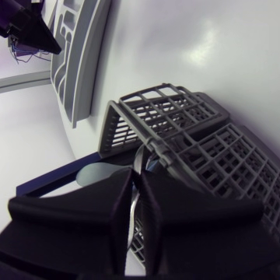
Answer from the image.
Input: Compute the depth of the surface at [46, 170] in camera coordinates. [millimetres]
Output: The distance between the lens and the surface at [46, 170] is 703 mm.
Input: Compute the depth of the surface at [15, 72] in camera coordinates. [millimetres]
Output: The distance between the lens and the surface at [15, 72] is 1103 mm.
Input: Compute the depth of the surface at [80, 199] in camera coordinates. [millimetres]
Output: The distance between the lens and the surface at [80, 199] is 54 mm.
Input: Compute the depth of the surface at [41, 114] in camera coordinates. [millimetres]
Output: The distance between the lens and the surface at [41, 114] is 905 mm.
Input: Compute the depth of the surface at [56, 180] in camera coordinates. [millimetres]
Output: The distance between the lens and the surface at [56, 180] is 139 mm.
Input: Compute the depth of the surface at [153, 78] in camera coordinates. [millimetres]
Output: The distance between the lens and the surface at [153, 78] is 250 mm.
